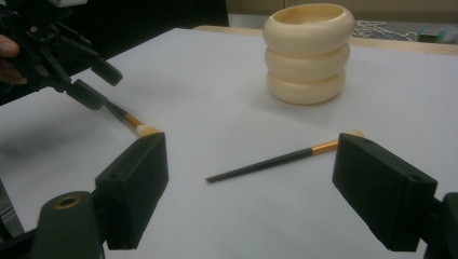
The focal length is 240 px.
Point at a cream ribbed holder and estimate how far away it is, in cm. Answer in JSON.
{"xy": [307, 30], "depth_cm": 24.2}
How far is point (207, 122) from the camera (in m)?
0.311
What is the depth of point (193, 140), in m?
0.286
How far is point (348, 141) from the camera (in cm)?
9.4
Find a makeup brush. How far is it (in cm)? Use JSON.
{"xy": [326, 147], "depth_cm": 23.5}
